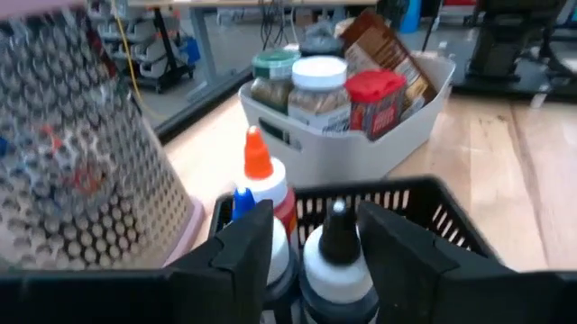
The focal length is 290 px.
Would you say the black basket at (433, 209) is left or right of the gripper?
right
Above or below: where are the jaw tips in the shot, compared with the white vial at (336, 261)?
above
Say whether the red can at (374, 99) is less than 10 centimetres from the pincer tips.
no
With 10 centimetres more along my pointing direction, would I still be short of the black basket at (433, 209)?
no
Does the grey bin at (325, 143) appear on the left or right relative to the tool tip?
right
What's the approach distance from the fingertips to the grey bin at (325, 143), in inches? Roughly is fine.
around 4 inches
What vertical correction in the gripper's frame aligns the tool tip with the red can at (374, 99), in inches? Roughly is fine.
1 inch up
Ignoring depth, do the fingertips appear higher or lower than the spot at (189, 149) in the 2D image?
lower
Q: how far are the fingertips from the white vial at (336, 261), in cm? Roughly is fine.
around 2 centimetres
